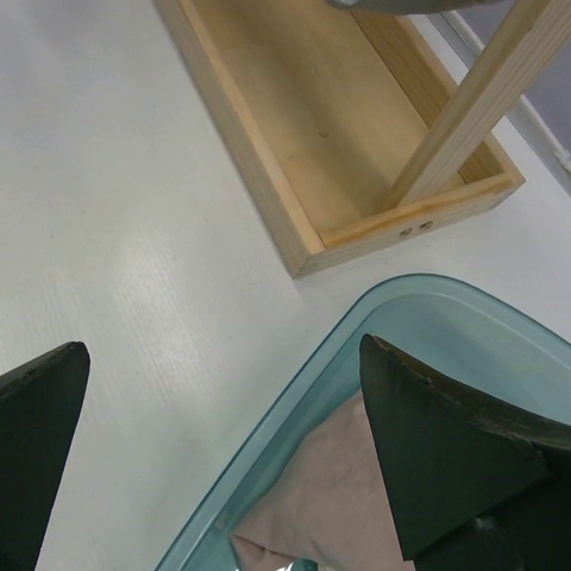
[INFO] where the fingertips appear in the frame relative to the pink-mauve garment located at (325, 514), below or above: above
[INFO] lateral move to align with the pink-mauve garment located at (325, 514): 6 centimetres right
